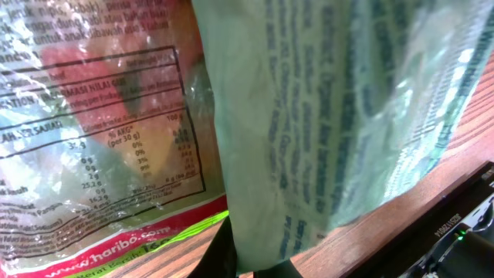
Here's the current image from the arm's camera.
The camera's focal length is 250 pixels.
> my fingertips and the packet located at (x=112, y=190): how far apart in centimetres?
5.1 cm.
